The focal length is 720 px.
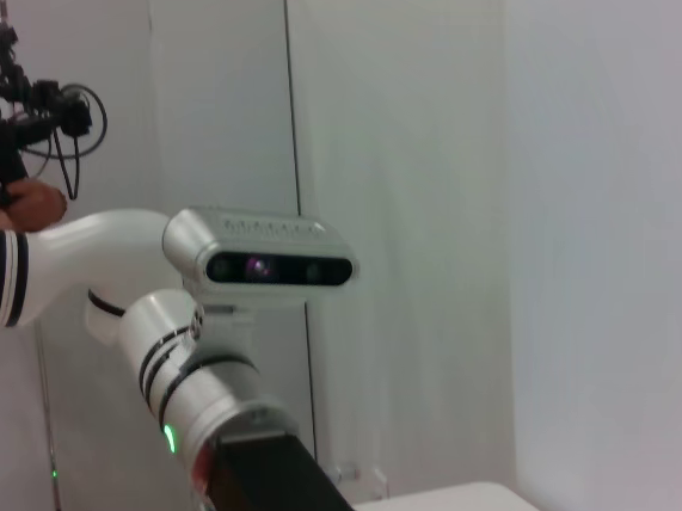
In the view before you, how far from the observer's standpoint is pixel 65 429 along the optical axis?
193.0cm

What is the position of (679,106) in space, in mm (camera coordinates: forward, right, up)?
(564, 265, 117)

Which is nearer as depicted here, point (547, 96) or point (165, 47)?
point (547, 96)

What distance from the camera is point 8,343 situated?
74.41 inches

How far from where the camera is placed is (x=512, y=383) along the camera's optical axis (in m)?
0.827

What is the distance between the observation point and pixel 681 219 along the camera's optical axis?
572 mm

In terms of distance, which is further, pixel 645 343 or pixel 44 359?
pixel 44 359

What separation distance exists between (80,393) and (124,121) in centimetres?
72.1

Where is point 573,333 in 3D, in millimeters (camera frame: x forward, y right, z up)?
(713, 231, -78)

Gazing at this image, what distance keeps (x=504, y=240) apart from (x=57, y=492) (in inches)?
57.30

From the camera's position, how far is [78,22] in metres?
1.757

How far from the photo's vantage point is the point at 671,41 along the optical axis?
1.855 ft

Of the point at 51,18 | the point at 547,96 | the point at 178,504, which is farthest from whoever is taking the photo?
the point at 178,504

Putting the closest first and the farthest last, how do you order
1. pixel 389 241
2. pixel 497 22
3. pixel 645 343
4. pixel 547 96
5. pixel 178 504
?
pixel 645 343, pixel 547 96, pixel 497 22, pixel 389 241, pixel 178 504

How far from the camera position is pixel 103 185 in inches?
70.55

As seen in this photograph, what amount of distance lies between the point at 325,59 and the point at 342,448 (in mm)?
944

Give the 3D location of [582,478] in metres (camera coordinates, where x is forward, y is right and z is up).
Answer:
(0.724, 0.243, -0.224)

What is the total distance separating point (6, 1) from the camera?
67.43 inches

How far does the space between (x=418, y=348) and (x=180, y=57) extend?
3.198ft

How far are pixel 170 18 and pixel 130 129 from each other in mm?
292

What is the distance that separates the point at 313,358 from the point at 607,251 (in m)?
1.339

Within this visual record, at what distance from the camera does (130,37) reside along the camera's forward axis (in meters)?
1.793

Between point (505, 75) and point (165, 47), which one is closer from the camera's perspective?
point (505, 75)
